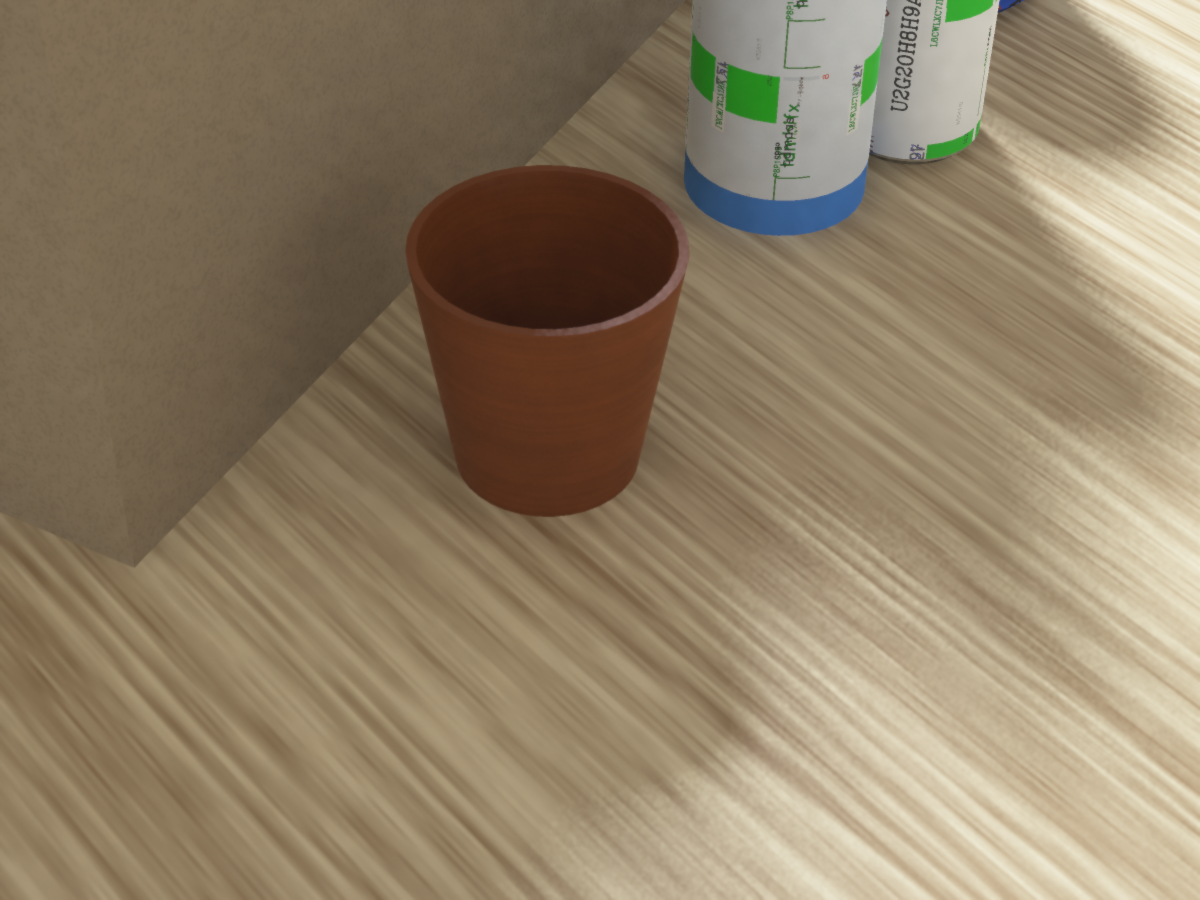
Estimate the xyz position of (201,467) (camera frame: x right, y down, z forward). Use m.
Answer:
(-0.119, 0.005, 0.672)

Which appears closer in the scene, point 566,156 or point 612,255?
point 612,255

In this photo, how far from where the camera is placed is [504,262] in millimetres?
684

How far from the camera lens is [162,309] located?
2.048 feet

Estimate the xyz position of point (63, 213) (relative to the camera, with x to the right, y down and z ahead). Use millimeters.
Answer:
(-137, -60, 573)

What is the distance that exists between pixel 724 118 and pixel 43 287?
25.9 cm

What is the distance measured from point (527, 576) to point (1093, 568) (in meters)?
0.166

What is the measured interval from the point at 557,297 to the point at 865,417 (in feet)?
0.345

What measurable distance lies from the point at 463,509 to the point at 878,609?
0.419ft

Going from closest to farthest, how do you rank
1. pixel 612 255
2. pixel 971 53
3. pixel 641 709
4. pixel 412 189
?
1. pixel 641 709
2. pixel 612 255
3. pixel 412 189
4. pixel 971 53

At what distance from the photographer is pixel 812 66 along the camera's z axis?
737 mm

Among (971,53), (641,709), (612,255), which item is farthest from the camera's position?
(971,53)

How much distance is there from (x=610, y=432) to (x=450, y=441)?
0.223ft

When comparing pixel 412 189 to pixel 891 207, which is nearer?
pixel 412 189

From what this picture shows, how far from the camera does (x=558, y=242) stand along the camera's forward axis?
684 mm

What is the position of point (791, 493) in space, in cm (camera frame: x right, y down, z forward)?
(5.8, 1.3, 68.5)

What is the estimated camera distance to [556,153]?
81.7 cm

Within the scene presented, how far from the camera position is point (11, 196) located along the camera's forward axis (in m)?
0.579

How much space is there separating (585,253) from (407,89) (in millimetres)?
83

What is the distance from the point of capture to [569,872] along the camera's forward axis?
577 millimetres

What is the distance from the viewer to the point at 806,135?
755 millimetres

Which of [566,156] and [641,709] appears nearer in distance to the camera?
[641,709]

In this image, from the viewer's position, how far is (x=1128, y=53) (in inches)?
34.40
